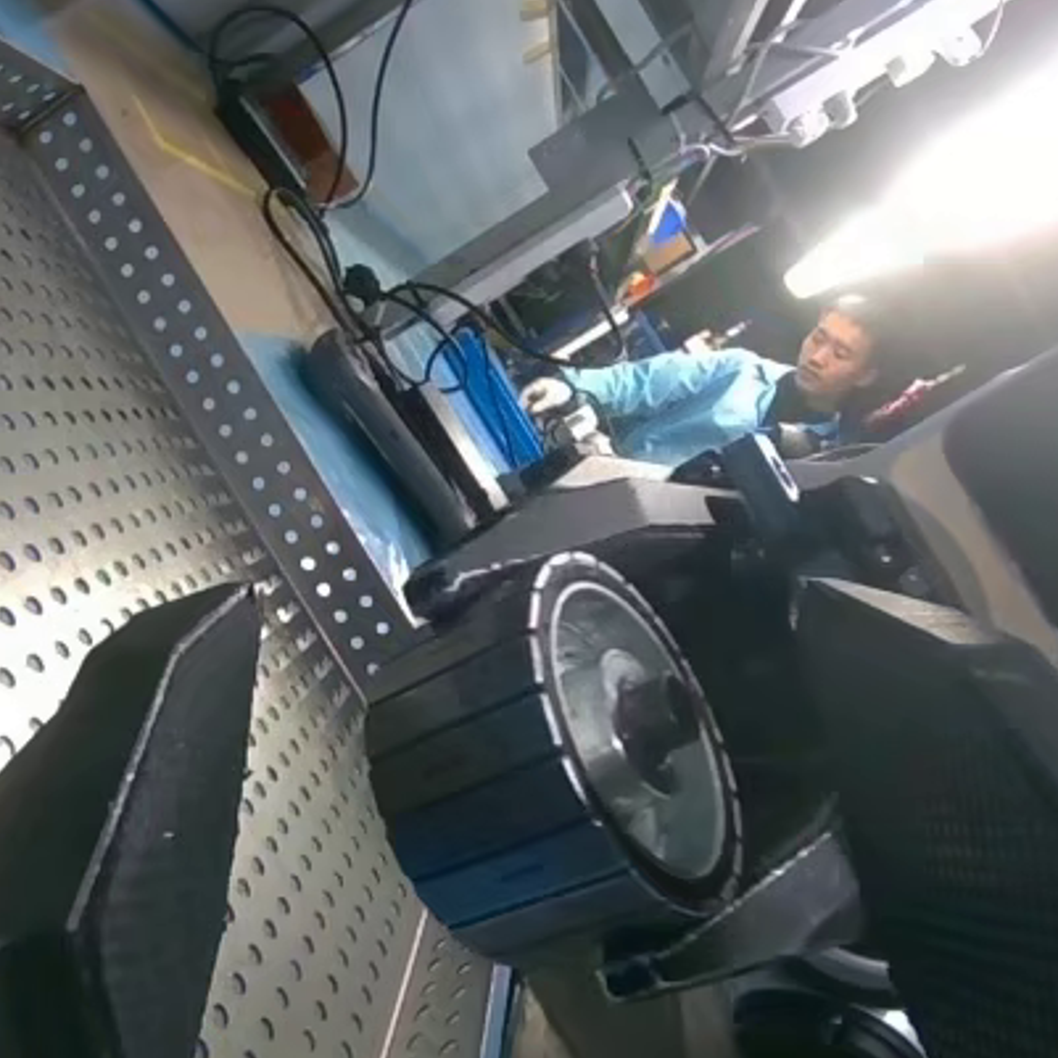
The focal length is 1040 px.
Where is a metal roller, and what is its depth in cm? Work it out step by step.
Location: (550, 766)
Edge pixels: (486, 592), (607, 936)
Size in pixels = √((607 - 486)² + (936 - 592)²) = 365 px
True size ≈ 3.6 cm
Distance from the camera = focal length · true size / size in pixels = 1040 · 3.6 / 365 = 10.3 cm
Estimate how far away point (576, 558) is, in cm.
12.0
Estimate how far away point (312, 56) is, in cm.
105.9
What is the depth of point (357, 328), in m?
0.985
